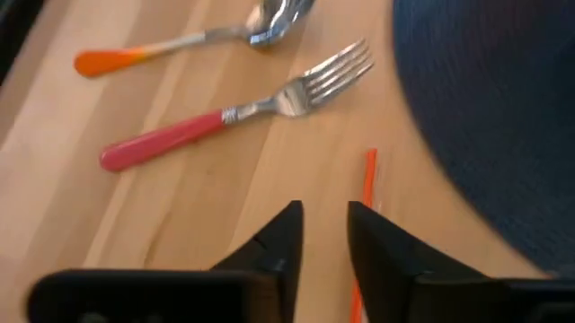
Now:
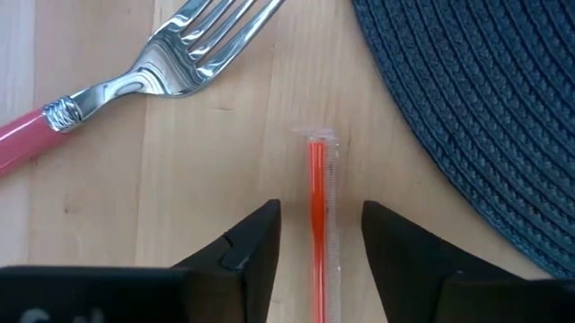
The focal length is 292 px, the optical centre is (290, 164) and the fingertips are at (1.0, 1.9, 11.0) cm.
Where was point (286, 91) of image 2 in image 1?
[356, 123]
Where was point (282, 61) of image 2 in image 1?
[357, 107]
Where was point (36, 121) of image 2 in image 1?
[215, 114]
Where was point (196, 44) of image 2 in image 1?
[312, 87]
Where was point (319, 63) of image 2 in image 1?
[377, 110]
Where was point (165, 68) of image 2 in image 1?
[290, 99]
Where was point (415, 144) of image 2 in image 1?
[433, 158]
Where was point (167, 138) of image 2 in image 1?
[280, 141]
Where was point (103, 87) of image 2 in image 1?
[255, 104]
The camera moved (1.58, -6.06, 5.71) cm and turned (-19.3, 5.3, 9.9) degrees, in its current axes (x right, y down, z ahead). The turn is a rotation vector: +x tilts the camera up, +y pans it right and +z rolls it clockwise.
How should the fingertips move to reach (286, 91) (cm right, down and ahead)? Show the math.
Match in image 1: (356, 123)
Lens distortion: small
With the camera's turn undone = (356, 123) rotated by (19.3, -5.3, -9.9) degrees = (316, 5)
Parallax in y = 5 − 91 = -86 px
Pixels from centre = 5 − 164 = -159 px
Depth = (focal length × move down − pixels from centre × move ahead) / parallax = (292 × (-6.06) − (-159) × 5.71) / (-86) = (-1769.52 − (-907.89)) / (-86) = -861.63 / (-86) = 10.0 cm
Right of the camera = (x − centre x) × depth / focal length = (286 − 290) × 10.0 / 292 = -0.1 cm
Down from the camera = (y − centre y) × depth / focal length = (91 − 164) × 10.0 / 292 = -2.5 cm
From the fingertips = (right, down, depth) − fingertips = (-0.1, -2.5, 10.0) − (1.0, 1.9, 11.0) = (-1.1, -4.4, -1.0) cm
Between the fingers? no
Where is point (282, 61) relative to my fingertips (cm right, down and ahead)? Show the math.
Match in image 1: (357, 107)
Lens distortion: small
With the camera's turn undone = (357, 107) rotated by (19.3, -5.3, -9.9) degrees = (315, -15)
Parallax in y = -15 − 61 = -76 px
Pixels from centre = -15 − 164 = -179 px
Depth = (focal length × move down − pixels from centre × move ahead) / parallax = (292 × (-6.06) − (-179) × 5.71) / (-76) = (-1769.52 − (-1022.09)) / (-76) = -747.43 / (-76) = 9.8 cm
Right of the camera = (x − centre x) × depth / focal length = (282 − 290) × 9.8 / 292 = -0.3 cm
Down from the camera = (y − centre y) × depth / focal length = (61 − 164) × 9.8 / 292 = -3.5 cm
From the fingertips = (right, down, depth) − fingertips = (-0.3, -3.5, 9.8) − (1.0, 1.9, 11.0) = (-1.3, -5.4, -1.2) cm
Between the fingers? no
